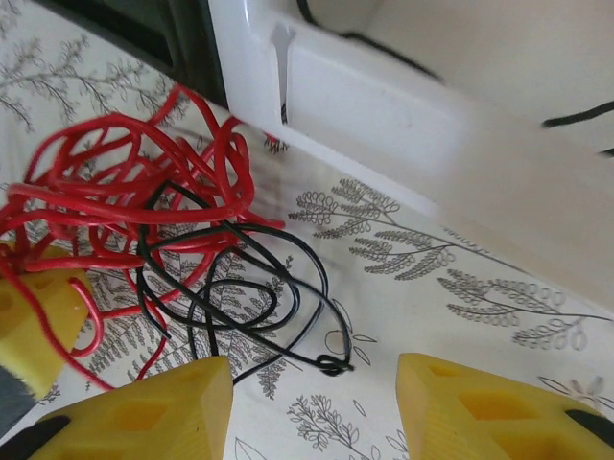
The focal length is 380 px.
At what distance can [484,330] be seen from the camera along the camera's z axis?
4.05 inches

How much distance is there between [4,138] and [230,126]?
12.6 cm

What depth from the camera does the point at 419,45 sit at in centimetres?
10.3

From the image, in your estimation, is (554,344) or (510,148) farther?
(554,344)

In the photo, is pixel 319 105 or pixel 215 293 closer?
pixel 319 105

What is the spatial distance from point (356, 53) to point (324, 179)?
0.053 metres

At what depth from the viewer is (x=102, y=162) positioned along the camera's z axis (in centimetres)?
14.5

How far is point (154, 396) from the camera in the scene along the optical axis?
71 millimetres

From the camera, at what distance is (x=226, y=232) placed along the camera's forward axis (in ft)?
0.376

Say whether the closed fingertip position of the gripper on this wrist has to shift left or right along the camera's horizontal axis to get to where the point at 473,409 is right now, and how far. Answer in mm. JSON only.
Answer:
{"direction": "right", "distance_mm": 31}

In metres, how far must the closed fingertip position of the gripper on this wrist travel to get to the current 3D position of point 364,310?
0.028

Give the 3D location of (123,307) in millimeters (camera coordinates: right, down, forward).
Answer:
(-73, 30, 146)

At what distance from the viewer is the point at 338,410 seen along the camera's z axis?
0.119m

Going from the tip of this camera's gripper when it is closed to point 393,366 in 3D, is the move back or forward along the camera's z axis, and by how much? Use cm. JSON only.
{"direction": "forward", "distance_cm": 1.9}

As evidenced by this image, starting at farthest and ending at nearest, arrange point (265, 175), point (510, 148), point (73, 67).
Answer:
1. point (73, 67)
2. point (265, 175)
3. point (510, 148)

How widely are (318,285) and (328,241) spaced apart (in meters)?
0.014

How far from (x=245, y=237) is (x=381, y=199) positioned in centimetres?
4.2

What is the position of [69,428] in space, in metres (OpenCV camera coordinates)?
(-0.040, 0.033, 0.061)

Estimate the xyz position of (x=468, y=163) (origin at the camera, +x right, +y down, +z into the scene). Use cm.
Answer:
(2.8, -1.2, 6.6)

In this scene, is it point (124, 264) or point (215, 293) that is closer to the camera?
point (124, 264)

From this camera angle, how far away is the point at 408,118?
0.067 metres

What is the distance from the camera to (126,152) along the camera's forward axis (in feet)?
0.462

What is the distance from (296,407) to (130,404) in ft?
0.217

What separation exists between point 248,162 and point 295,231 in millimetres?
26

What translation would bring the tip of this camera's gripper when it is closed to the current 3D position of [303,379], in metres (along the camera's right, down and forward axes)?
(-0.003, 0.014, 0.029)

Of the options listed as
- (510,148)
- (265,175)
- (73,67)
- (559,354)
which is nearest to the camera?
(510,148)

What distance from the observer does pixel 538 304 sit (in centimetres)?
9.8
